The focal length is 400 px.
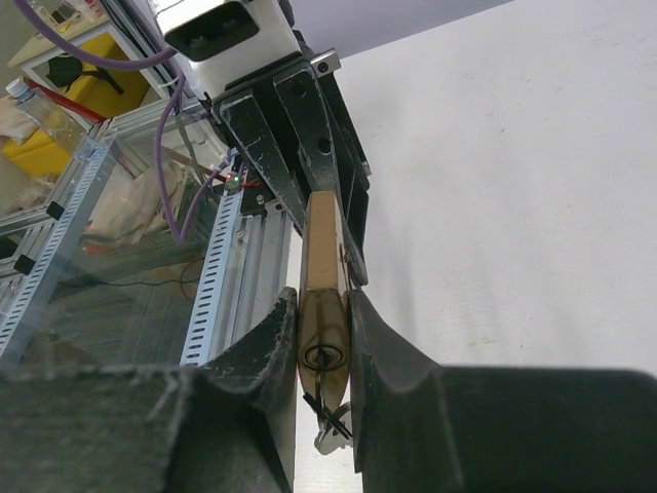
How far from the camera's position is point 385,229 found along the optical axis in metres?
0.456

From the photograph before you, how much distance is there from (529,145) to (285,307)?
431mm

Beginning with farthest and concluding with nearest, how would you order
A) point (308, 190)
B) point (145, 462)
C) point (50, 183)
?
point (50, 183) > point (308, 190) > point (145, 462)

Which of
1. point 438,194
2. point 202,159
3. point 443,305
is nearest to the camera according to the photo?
point 443,305

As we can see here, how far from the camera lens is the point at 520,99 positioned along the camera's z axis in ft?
1.631

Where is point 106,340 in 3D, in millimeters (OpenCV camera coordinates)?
(-424, 172, 751)

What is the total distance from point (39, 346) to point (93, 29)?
1.651 m

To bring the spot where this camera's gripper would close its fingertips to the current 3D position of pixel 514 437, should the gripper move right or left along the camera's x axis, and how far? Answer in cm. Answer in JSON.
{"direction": "right", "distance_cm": 1.6}

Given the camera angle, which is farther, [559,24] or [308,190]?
[559,24]

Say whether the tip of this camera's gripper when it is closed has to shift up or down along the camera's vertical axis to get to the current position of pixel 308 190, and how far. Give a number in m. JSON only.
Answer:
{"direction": "up", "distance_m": 0.053}

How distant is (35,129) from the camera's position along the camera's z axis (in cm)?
213.6

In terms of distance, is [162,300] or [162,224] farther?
[162,224]

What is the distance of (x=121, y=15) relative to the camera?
679mm

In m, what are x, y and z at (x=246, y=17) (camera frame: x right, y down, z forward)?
(-0.040, -0.112, 0.192)

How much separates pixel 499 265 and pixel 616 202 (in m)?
0.125

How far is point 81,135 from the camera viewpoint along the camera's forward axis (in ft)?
2.773

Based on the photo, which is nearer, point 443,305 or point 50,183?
point 443,305

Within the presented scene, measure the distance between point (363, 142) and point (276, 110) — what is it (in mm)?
345

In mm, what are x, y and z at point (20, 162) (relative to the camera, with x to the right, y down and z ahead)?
(-1737, -485, 2214)

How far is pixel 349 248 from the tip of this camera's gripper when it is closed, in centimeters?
7.5

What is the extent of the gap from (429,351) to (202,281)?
30.5 cm

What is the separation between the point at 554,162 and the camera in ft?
1.396

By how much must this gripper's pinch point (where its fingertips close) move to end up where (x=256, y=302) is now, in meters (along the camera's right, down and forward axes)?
(-0.085, 0.044, 0.317)

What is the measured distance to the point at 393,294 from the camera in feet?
1.329

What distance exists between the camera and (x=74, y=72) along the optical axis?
7.893 ft

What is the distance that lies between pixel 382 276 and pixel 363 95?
33.5 centimetres

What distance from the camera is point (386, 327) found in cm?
10.3
